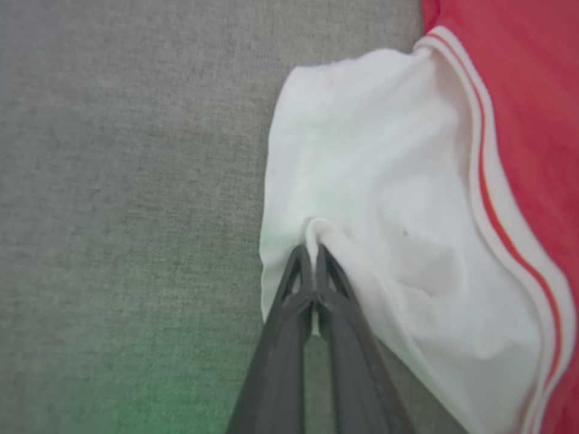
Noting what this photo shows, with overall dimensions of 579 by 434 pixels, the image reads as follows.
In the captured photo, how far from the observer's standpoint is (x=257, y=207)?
0.321 ft

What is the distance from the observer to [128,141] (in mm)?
99

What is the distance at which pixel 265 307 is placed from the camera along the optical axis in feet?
0.308

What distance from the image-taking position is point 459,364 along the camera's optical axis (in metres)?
0.091

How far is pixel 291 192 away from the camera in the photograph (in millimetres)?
98

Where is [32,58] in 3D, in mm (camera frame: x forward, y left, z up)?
(105, 91, 56)

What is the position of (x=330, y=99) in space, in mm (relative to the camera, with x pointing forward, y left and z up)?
(103, -15, 42)

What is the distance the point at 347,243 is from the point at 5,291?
0.103 m

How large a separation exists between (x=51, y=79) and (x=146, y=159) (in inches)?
1.82

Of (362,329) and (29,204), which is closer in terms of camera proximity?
(362,329)

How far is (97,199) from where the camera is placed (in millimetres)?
96

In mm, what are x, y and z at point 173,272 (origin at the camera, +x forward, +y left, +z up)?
(94, 35, -17)

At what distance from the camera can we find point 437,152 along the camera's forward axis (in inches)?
4.06

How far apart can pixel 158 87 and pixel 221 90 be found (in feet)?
0.069

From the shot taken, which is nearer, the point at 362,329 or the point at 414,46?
the point at 362,329

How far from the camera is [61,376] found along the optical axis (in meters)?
0.090

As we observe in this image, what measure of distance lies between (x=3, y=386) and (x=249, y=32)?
14.0 centimetres

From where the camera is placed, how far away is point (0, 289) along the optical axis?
3.60 inches

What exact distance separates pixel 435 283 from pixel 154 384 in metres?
0.092

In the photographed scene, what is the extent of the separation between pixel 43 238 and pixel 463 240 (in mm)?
134
